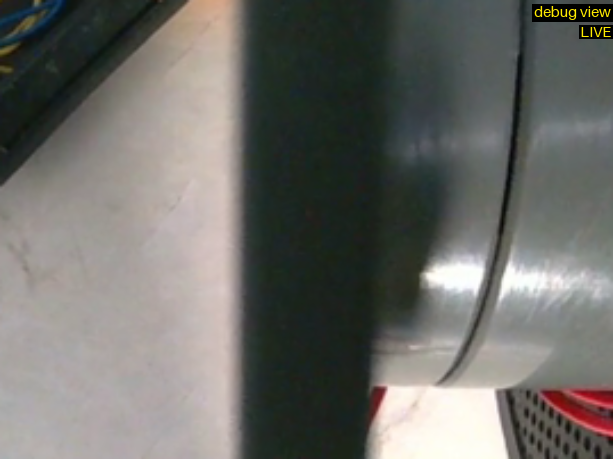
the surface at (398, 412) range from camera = 12.6 in.
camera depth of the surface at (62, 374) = 12.6 in.
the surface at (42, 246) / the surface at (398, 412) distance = 6.6 in.
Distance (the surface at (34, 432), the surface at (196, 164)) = 5.2 in.
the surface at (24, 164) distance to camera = 13.6 in.
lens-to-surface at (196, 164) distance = 13.6 in.
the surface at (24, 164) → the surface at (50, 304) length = 2.6 in.
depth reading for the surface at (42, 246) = 13.2 in.
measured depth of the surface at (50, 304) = 12.9 in.
